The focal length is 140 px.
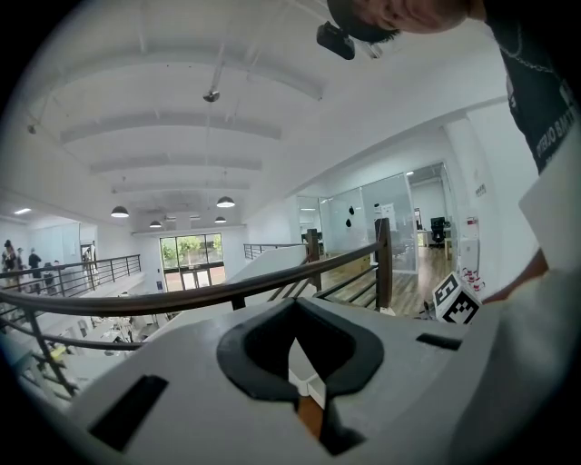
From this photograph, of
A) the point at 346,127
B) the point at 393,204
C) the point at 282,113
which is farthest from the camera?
the point at 393,204

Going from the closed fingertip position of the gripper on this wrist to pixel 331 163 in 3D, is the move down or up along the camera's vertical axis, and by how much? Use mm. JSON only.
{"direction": "up", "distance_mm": 1116}

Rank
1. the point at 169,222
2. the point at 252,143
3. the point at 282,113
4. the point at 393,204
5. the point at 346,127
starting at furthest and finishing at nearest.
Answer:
the point at 169,222 > the point at 252,143 > the point at 393,204 > the point at 282,113 > the point at 346,127

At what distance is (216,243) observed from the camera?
6.433 meters

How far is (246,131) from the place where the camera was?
272.8cm

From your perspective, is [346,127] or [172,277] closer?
[346,127]

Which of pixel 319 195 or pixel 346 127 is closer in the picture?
pixel 346 127

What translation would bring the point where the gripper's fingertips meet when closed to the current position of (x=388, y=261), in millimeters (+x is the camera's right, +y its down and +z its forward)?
(1199, 324, 1366)

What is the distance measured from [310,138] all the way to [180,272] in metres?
7.968

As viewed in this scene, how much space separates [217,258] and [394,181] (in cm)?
776.9

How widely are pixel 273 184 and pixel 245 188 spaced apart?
2313 millimetres

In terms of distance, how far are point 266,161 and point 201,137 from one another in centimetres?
203.4

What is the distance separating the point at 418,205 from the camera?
4941 mm

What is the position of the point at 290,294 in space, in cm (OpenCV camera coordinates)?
(-1.4, 116.1, 234.9)

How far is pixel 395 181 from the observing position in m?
2.821

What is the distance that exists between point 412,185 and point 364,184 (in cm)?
397.8

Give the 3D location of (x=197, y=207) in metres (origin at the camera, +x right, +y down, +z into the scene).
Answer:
(-4.423, -1.093, 5.662)

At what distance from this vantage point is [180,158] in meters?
3.110

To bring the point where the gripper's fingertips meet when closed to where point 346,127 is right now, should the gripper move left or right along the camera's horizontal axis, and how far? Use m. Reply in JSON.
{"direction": "right", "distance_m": 0.805}

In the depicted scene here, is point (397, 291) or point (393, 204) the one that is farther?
point (393, 204)

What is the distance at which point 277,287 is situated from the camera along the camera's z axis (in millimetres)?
669

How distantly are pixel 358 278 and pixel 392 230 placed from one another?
2791 millimetres

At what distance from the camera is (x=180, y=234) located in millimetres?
5460

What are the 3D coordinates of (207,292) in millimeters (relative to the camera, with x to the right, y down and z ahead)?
(-352, 261, 493)

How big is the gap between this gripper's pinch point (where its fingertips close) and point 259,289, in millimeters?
571

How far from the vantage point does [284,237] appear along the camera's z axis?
13.212 feet

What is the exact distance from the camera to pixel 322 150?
212.6 centimetres
